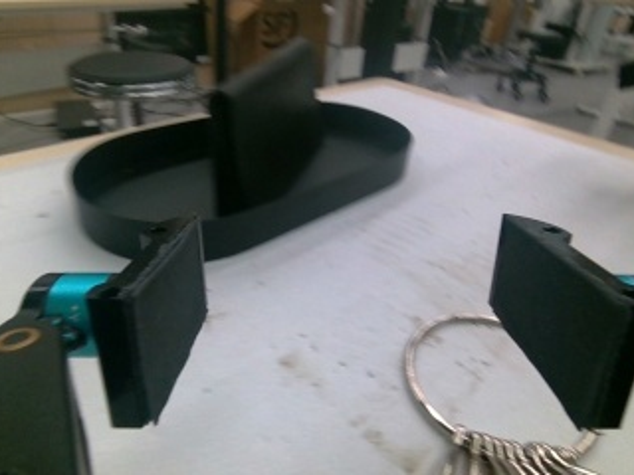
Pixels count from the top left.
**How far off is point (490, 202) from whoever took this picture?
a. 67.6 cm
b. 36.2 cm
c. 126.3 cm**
b

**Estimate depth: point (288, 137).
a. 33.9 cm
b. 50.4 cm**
a

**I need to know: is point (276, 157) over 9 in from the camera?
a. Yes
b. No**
a

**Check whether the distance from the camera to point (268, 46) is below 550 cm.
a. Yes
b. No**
a

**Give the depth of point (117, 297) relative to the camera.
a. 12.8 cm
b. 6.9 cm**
b

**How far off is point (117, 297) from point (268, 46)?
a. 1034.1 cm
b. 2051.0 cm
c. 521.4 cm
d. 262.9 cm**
d

